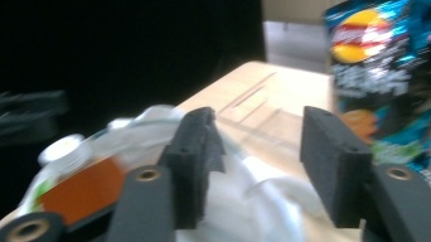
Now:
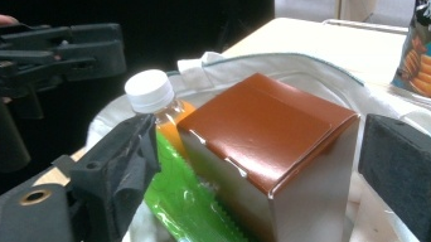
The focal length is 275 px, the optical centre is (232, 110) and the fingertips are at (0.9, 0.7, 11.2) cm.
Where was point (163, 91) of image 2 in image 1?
[74, 156]
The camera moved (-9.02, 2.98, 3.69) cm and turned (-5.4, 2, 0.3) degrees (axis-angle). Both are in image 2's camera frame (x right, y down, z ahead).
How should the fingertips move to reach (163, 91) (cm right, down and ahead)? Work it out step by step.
Match in image 1: (74, 156)
Lens distortion: small
With the camera's turn undone = (74, 156) rotated by (5.4, -2, -0.3) degrees = (63, 131)
Parallax in x = 63 - 163 = -100 px
Pixels from centre = 63 - 232 = -169 px
Depth = (focal length × move right - pixels from centre × move ahead) / parallax = (275 × (-9.02) - (-169) × 3.69) / (-100) = (-2480.5 - (-623.61)) / (-100) = -1856.89 / (-100) = 18.6 cm
Right of the camera = (x - centre x) × depth / focal length = (163 - 232) × 18.6 / 275 = -4.7 cm
Down from the camera = (y - centre y) × depth / focal length = (91 - 110) × 18.6 / 275 = -1.3 cm
Offset = (right, down, depth) - fingertips = (-4.7, -1.3, 18.6) - (0.9, 0.7, 11.2) = (-5.6, -2.0, 7.4) cm
Is that point where the fingertips would close? no
